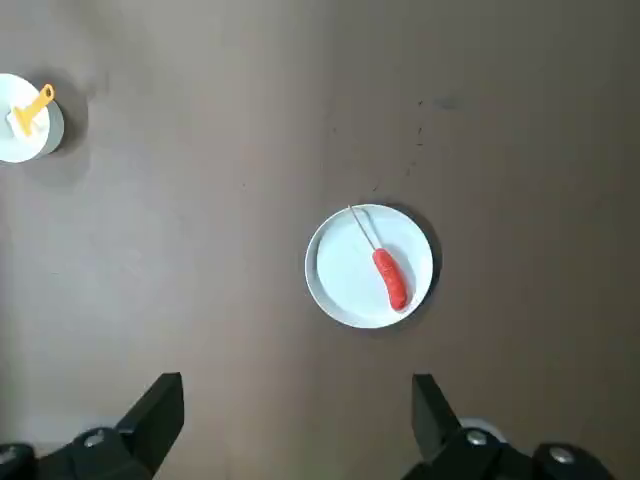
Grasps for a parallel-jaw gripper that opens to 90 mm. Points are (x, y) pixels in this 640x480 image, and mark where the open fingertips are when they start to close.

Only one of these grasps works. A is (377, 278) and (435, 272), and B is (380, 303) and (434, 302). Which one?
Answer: A

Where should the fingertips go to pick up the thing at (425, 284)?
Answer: [[371, 266], [434, 257]]

